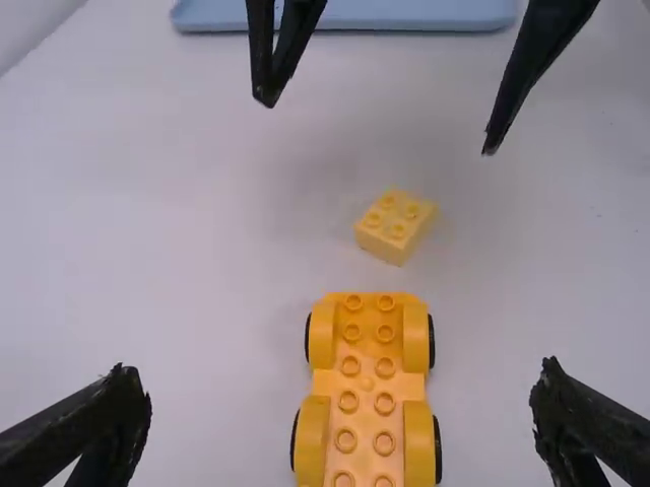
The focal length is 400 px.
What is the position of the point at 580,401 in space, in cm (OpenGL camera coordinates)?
(4.8, -3.0, -7.7)

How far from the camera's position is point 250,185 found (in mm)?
290

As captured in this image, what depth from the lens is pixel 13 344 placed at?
23.3 centimetres

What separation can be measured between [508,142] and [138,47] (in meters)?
0.409

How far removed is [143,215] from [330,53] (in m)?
0.238

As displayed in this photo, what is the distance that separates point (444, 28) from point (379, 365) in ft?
1.135

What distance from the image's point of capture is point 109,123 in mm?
359

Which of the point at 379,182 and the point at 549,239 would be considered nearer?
the point at 549,239

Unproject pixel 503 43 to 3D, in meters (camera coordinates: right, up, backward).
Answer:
(0.158, 0.191, -0.367)

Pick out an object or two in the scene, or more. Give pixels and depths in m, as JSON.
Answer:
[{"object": "yellow brick", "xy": [395, 226], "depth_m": 0.226}]

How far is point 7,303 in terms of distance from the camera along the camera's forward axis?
0.251m

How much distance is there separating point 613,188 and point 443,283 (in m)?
0.135

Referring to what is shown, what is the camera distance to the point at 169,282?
0.246 m

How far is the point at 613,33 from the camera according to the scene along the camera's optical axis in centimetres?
35.7

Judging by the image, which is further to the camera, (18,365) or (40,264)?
(40,264)

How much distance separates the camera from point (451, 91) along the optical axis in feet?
1.086

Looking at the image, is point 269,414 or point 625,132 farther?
point 625,132

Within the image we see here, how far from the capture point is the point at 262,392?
20.1 cm
